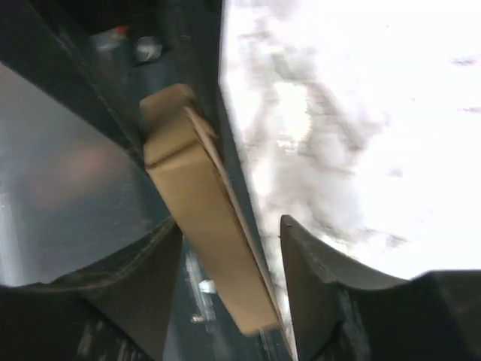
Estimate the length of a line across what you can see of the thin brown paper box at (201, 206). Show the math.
True size ≈ 15.1 cm
Opposite edges: (157, 92), (250, 333)
Size in pixels = √((250 - 157)² + (333 - 92)²) = 258 px
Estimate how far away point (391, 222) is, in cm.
25.4
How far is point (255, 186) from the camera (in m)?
0.31
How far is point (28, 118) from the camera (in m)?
0.51
